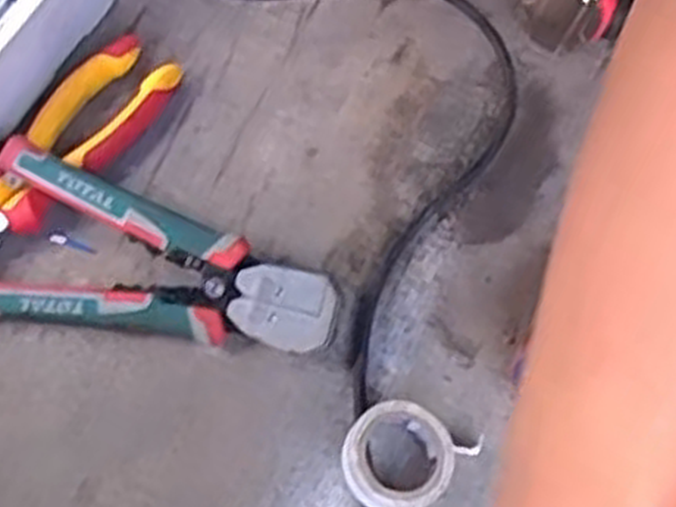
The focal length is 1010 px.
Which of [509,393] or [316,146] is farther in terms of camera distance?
[316,146]

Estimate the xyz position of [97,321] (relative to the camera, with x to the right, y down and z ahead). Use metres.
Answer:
(-0.132, 0.037, 0.556)

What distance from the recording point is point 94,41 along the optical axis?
64.0cm

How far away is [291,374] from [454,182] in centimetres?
14.8

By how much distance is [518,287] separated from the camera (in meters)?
0.573

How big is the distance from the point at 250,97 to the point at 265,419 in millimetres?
199

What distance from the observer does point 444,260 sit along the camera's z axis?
57.7cm

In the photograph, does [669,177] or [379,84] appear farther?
[379,84]

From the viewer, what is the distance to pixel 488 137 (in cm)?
60.3

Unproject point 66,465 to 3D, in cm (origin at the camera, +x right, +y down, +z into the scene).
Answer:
(-14.4, 11.2, 53.9)

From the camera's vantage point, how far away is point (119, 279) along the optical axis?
576 mm

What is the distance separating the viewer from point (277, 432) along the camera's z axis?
54.4 centimetres

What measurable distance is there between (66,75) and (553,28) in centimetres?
29.3

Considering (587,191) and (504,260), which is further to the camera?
(504,260)

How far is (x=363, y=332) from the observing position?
22.20 inches

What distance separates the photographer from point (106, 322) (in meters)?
0.558

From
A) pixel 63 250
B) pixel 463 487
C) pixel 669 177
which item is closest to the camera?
pixel 669 177

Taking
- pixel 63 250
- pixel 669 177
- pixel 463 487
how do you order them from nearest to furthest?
pixel 669 177
pixel 463 487
pixel 63 250

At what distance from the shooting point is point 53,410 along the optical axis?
1.802 feet

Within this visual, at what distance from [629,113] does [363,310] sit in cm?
25.8

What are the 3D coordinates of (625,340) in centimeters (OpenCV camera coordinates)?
(8.9, 2.7, 31.4)

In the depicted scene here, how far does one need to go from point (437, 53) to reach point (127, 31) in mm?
197

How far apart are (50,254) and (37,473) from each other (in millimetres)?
125
